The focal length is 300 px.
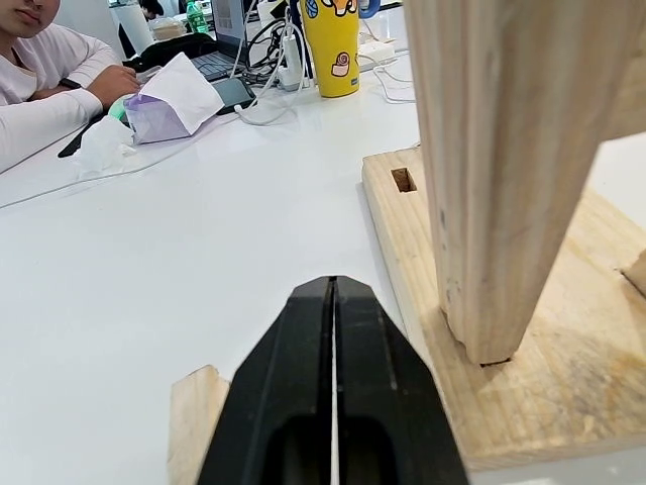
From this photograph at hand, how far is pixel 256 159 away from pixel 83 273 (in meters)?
0.217

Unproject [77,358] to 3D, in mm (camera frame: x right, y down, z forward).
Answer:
(-164, 61, 199)

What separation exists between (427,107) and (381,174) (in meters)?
0.191

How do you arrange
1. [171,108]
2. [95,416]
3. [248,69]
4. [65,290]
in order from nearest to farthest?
[95,416] < [65,290] < [171,108] < [248,69]

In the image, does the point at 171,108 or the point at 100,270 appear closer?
the point at 100,270

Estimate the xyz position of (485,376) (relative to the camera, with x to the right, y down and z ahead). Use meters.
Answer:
(0.064, 0.046, 0.126)

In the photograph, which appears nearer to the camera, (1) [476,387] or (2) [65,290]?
(1) [476,387]

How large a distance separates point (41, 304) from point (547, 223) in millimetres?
332

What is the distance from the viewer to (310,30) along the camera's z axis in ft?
1.477

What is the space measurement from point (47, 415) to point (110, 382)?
0.118 ft

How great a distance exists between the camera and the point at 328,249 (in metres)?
0.234

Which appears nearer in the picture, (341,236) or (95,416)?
(95,416)

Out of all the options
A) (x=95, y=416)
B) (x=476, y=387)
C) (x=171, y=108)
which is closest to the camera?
(x=476, y=387)

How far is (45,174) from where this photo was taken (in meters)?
0.463

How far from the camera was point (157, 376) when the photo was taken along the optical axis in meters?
0.179

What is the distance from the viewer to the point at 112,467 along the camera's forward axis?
0.481 ft

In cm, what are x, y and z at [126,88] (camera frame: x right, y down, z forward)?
(-46.5, -40.5, 70.1)

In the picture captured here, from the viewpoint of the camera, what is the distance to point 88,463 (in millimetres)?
150

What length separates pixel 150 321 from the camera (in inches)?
8.32

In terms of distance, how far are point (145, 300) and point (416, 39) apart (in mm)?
239

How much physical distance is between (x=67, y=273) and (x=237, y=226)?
0.154 metres

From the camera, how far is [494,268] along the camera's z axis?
0.074m

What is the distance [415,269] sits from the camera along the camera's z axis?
0.172m
